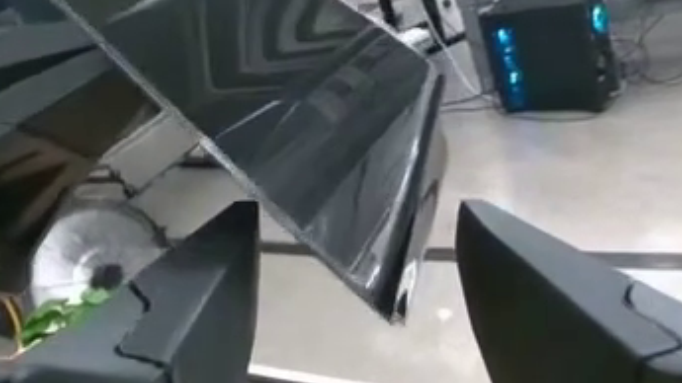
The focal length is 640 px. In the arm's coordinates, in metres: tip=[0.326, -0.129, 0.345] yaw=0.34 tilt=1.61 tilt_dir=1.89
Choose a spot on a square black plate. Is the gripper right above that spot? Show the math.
Square black plate: at (255, 85)
Going straight down, the gripper lands at: (369, 222)
Error right in the image ~ -0.008 m
Error up in the image ~ 0.000 m
Image right, in the arm's axes = (cos(yaw), sin(yaw)) = (cos(0.34), sin(0.34)) = (0.943, 0.333)
Image up, in the arm's axes = (-sin(yaw), cos(yaw)) = (-0.333, 0.943)
Move = error right * image right + error up * image up = -0.008 * (0.943, 0.333) + 0.000 * (-0.333, 0.943) = (-0.008, -0.003) m
Target = tip + move = (0.326, -0.129) + (-0.008, -0.003) = (0.318, -0.132) m
Distance to move = sqrt((-0.008)**2 + (-0.003)**2) = 0.009 m
Lined up (within 0.02 m)? 0.009 < 0.02, so yes
